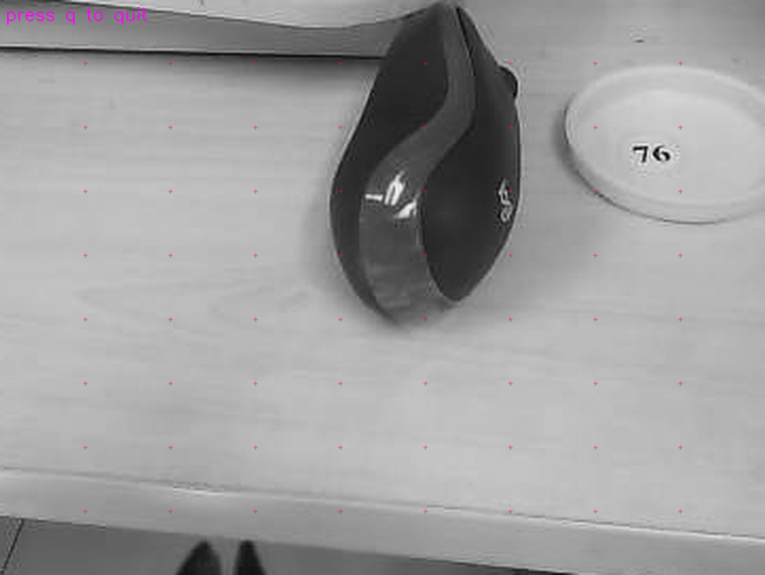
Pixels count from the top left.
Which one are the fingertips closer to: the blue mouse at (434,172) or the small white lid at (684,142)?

the blue mouse

